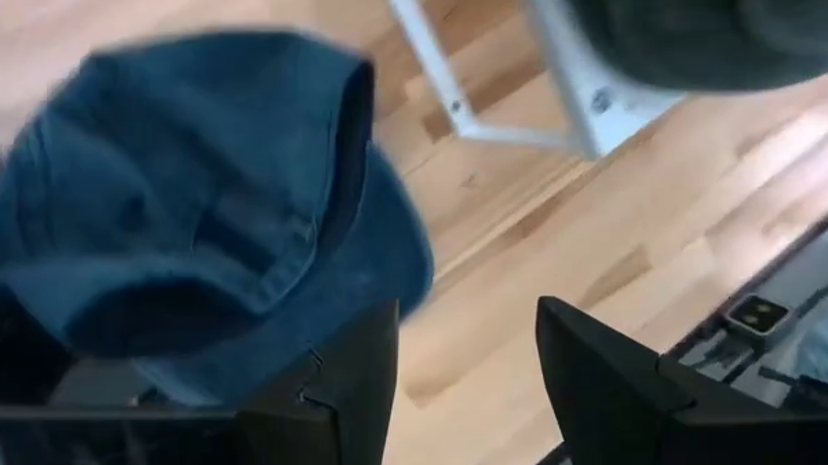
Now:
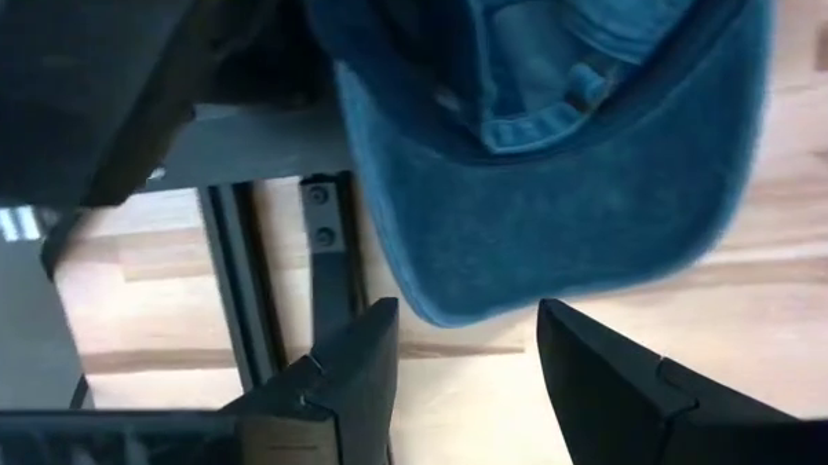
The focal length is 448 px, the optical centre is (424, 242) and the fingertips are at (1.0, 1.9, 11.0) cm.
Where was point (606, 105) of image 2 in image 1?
[321, 236]
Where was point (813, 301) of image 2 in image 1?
[508, 260]
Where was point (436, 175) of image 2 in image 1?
[236, 351]
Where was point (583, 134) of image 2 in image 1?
[318, 258]
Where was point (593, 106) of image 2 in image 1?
[314, 241]
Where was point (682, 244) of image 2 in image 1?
[419, 278]
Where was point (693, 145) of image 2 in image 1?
[387, 229]
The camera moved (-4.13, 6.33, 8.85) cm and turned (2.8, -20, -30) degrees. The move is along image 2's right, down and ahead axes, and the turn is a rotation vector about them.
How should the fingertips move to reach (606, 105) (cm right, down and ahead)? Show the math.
In image 1: (321, 236)
Lens distortion: small
With the camera's turn undone = (321, 236) rotated by (-2.8, 20, 30) degrees = (483, 247)
Shift in y = 247 - 105 = 142 px
Pixels from centre = 247 - 242 = 5 px
Depth = (focal length * move down - pixels from centre * move ahead) / shift = (448 * 6.33 - 5 * 8.85) / 142 = (2835.84 - 44.25) / 142 = 2791.59 / 142 = 19.7 cm
Right of the camera = (x - centre x) * depth / focal length = (606 - 424) * 19.7 / 448 = 8.0 cm
Down from the camera = (y - centre y) * depth / focal length = (105 - 242) * 19.7 / 448 = -6.0 cm
From the fingertips = (right, down, depth) - fingertips = (8.0, -6.0, 19.7) - (1.0, 1.9, 11.0) = (7.0, -7.9, 8.7) cm
Between the fingers? no
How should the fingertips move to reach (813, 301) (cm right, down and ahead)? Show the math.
In image 1: (508, 260)
Lens distortion: small
With the camera's turn undone = (508, 260) rotated by (-2.8, 20, 30) degrees = (651, 374)
Shift in x = 651 - 813 = -162 px
Pixels from centre = 651 - 424 = 227 px
Depth = (focal length * move right - pixels from centre * move ahead) / shift = (448 * (-4.13) - 227 * 8.85) / (-162) = (-1850.24 - 2008.95) / (-162) = -3859.19 / (-162) = 23.8 cm
Right of the camera ~ 21.0 cm
Down from the camera ~ 3.2 cm
From the fingertips = (right, down, depth) - fingertips = (21.0, 3.2, 23.8) - (1.0, 1.9, 11.0) = (20.0, 1.3, 12.8) cm
Between the fingers? no
